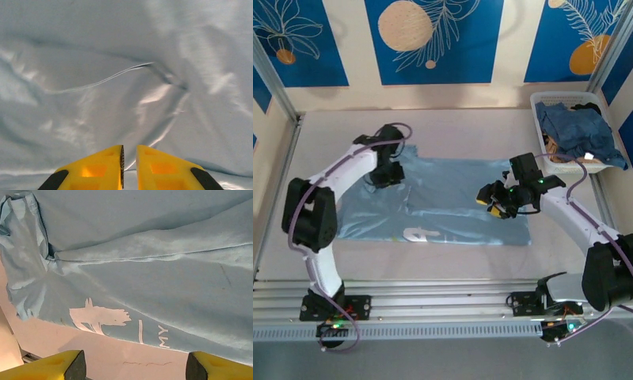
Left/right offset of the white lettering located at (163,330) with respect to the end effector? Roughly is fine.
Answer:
That's 31 mm to the right.
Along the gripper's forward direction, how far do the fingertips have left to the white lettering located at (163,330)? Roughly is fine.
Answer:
About 121 mm along the axis.
